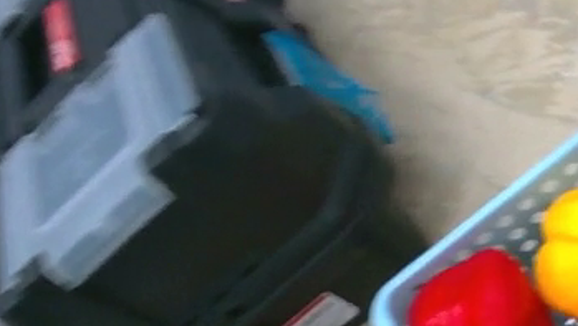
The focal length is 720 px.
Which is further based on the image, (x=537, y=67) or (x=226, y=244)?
(x=537, y=67)

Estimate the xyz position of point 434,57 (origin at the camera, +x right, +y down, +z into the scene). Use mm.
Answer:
(117, -84, 569)

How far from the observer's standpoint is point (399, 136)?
551 mm

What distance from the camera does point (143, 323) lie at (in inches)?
15.81

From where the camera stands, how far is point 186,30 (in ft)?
1.339

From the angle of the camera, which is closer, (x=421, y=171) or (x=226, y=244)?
(x=226, y=244)

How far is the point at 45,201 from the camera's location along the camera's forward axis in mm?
402

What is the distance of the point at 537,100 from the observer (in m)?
0.484

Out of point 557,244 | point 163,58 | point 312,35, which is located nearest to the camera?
point 557,244

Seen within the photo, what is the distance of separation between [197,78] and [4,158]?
0.162 m

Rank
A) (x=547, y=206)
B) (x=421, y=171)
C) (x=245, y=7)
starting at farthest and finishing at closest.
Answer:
(x=421, y=171)
(x=245, y=7)
(x=547, y=206)

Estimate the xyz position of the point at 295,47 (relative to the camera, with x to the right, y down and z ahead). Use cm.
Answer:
(0.6, -7.0, 45.1)

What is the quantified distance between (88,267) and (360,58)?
335mm

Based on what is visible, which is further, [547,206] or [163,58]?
[163,58]

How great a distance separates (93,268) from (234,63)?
5.00 inches

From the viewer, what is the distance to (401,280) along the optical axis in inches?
15.01

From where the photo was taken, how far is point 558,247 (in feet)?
1.118

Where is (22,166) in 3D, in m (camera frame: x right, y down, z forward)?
(-0.150, 0.003, 0.441)

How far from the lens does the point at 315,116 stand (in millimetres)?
388

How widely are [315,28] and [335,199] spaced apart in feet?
1.102

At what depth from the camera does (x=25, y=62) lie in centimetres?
53.2

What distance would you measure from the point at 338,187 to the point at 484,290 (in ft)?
0.317

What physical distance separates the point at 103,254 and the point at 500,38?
0.329m
